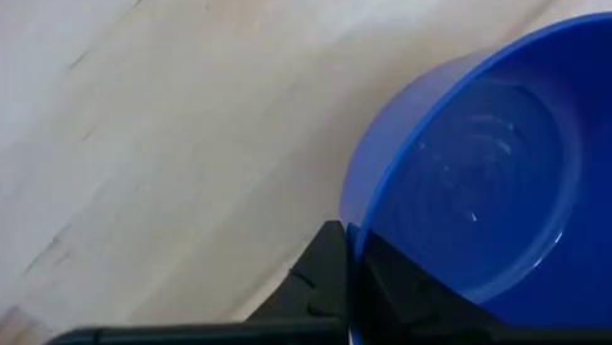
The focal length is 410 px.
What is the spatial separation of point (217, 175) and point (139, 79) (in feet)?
0.149

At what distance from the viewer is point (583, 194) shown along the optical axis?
0.142 m

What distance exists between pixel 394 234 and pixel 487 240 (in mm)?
38

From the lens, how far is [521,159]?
0.139m

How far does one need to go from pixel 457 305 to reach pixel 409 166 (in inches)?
2.85

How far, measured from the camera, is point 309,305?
0.064 meters

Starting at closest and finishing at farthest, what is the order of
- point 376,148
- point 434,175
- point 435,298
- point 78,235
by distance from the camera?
point 435,298
point 376,148
point 434,175
point 78,235

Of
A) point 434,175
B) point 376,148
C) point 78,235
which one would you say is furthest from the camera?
point 78,235

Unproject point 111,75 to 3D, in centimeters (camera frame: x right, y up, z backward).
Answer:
(-7.0, 3.5, -14.7)

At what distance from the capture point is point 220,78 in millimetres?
150

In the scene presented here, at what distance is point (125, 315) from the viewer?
0.178 meters

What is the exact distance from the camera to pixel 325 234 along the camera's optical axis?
0.098 metres

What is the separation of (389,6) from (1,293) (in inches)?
7.61

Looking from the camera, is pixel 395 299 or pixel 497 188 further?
pixel 497 188

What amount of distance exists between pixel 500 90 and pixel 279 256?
108 millimetres

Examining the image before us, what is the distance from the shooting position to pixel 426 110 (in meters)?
0.082

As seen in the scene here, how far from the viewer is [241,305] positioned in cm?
18.1

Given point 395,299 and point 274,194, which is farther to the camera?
point 274,194

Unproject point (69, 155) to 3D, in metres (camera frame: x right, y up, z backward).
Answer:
(-0.090, 0.006, -0.154)

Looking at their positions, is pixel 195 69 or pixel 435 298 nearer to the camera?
pixel 435 298

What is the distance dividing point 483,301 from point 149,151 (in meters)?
0.139

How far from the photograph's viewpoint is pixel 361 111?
0.158 metres

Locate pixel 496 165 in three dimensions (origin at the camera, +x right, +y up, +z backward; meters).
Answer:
(0.066, 0.002, -0.139)
